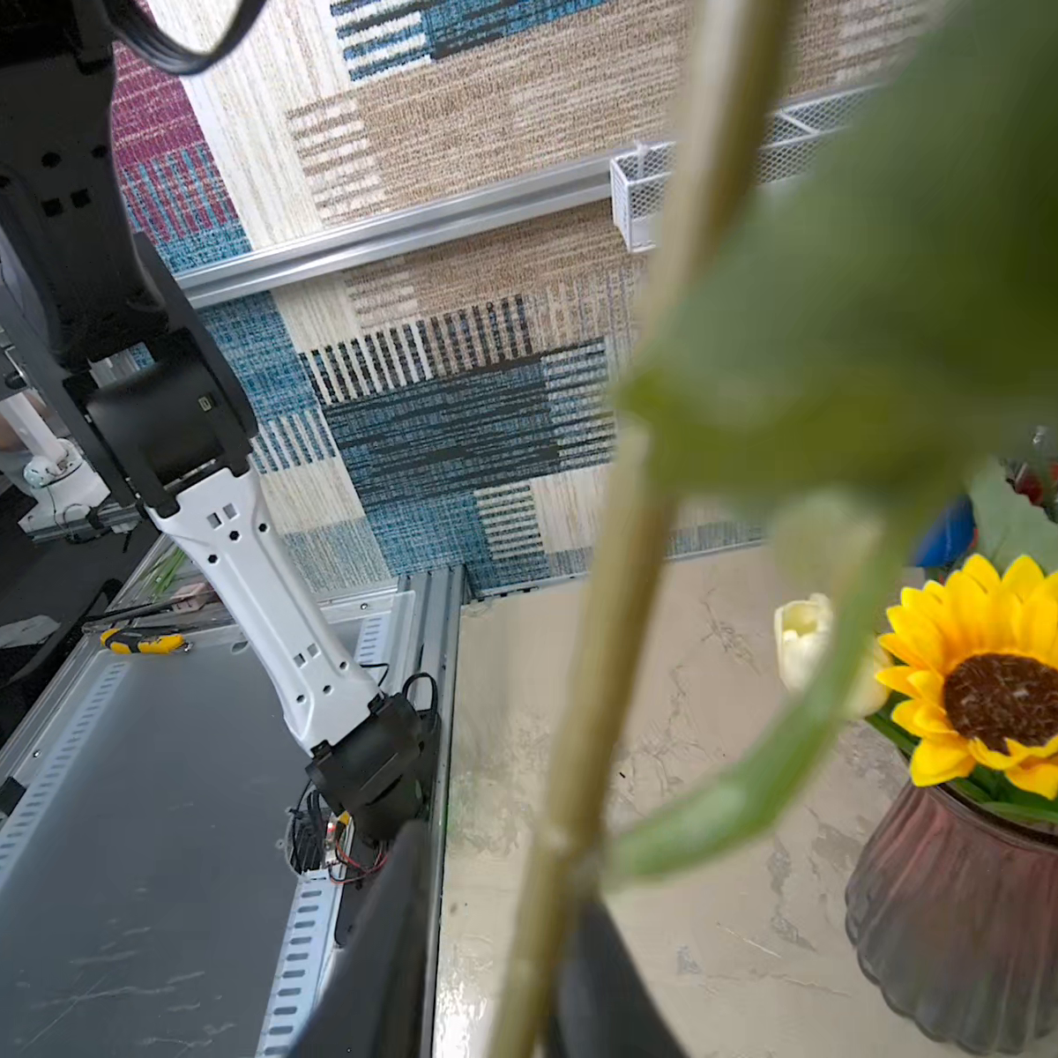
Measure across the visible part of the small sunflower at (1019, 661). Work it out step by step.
Physical span ≈ 7.0 cm
Endpoints: (1008, 779), (1030, 558)
Span in the image = sqrt((1030 - 1008)^2 + (779 - 558)^2) = 222 px
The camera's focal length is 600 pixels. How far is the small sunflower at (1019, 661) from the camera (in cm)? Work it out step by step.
Distance from the camera = focal length * physical span / span in the image = 600 * 7.0 / 222 = 18.9 cm
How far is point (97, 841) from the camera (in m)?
0.604
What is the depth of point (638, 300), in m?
0.601
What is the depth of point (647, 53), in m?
0.489
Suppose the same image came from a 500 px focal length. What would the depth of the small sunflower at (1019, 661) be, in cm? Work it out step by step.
Distance from the camera = focal length * physical span / span in the image = 500 * 7.0 / 222 = 15.8 cm
